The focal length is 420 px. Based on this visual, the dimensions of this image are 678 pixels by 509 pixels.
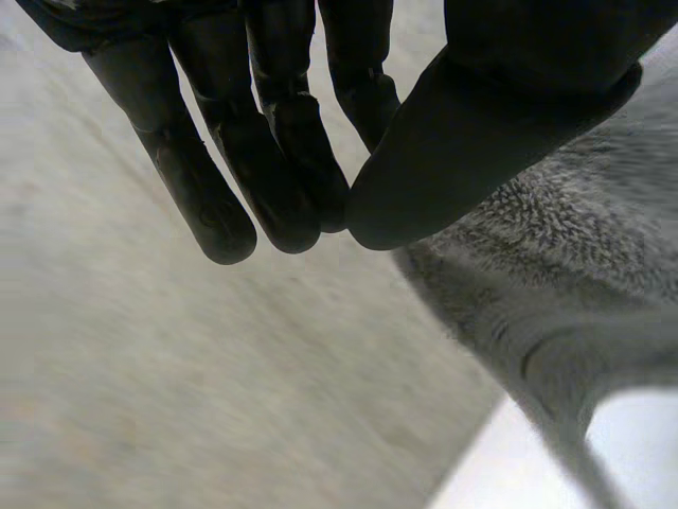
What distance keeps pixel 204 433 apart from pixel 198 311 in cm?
18.0

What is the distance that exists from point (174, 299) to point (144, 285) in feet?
0.157

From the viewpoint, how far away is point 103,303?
605mm

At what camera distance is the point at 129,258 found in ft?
2.062

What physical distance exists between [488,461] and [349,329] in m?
0.302

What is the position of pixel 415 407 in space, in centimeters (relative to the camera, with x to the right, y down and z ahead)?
(13.0, 25.8, 71.4)

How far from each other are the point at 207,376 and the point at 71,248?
27.4cm

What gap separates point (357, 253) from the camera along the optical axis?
75.9 centimetres

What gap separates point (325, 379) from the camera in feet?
2.238

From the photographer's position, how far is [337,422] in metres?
0.667

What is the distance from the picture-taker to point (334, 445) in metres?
0.655

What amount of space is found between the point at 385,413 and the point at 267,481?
0.213 metres

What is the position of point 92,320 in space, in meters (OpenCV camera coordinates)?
(-0.357, 0.090, 0.596)

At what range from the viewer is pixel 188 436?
59.8cm

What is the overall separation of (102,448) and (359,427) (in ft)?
1.228

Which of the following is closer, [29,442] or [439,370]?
[29,442]

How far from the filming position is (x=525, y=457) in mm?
595

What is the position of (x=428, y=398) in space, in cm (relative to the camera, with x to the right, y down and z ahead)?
(15.5, 24.5, 72.6)

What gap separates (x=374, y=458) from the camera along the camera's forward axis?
66.8 cm
